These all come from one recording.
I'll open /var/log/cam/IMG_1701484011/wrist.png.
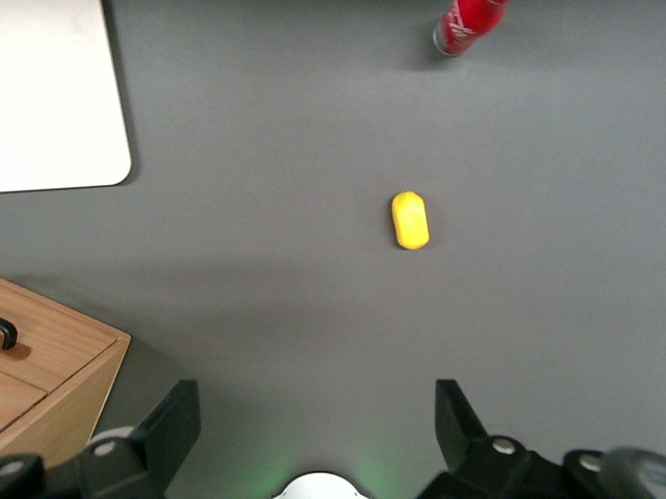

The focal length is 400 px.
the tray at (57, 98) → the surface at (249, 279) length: 360 mm
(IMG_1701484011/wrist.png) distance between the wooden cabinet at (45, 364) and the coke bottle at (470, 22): 643 mm
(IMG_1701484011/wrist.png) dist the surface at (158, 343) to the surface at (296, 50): 486 mm
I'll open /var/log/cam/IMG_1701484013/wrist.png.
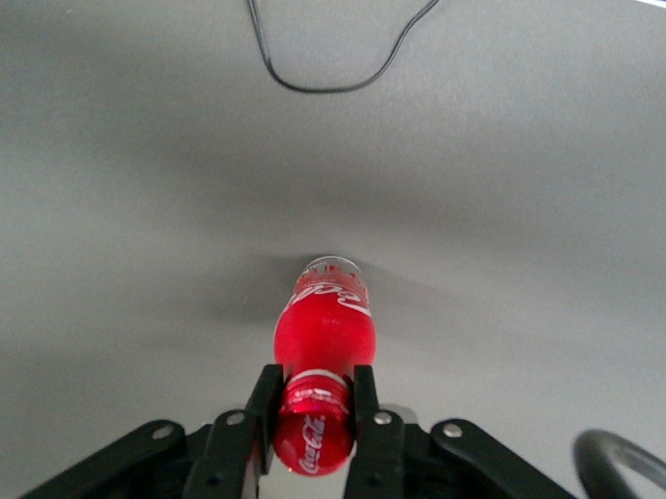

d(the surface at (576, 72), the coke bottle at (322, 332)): 270 mm
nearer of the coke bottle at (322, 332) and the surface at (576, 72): the coke bottle at (322, 332)
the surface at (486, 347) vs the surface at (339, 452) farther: the surface at (486, 347)
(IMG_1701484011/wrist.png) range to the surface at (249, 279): 608 mm
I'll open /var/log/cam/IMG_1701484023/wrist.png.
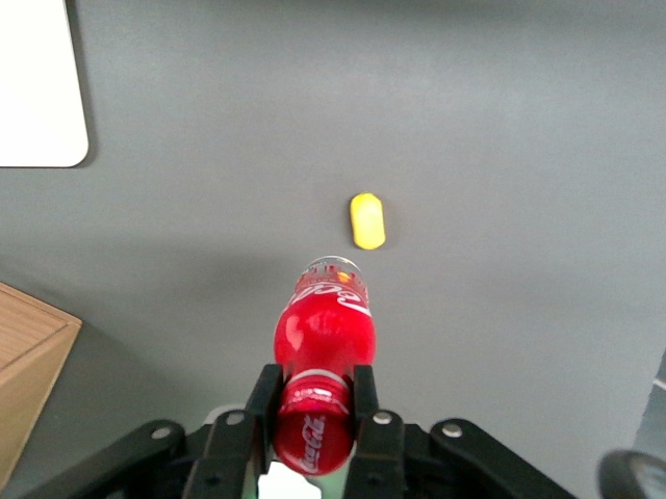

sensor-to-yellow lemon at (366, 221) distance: 553 mm
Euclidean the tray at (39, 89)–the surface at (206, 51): 226 mm
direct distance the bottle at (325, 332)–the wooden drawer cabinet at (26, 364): 531 mm
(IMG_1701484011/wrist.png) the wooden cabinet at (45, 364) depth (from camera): 506 mm
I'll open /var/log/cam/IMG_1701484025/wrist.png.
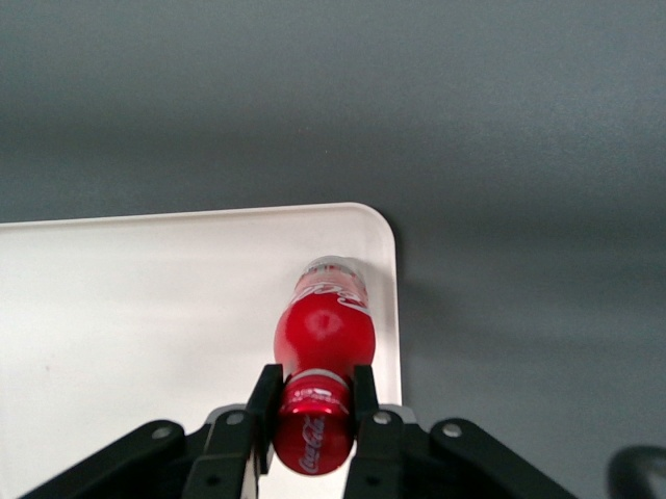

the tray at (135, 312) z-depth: 334 mm
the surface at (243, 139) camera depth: 318 mm
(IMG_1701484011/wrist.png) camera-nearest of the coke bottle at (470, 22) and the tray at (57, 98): the coke bottle
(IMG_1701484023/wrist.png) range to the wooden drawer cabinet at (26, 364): 506 mm
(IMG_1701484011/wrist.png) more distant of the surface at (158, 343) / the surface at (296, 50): the surface at (158, 343)
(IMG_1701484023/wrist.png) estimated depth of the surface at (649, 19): 540 mm
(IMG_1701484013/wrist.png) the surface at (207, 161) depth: 292 mm
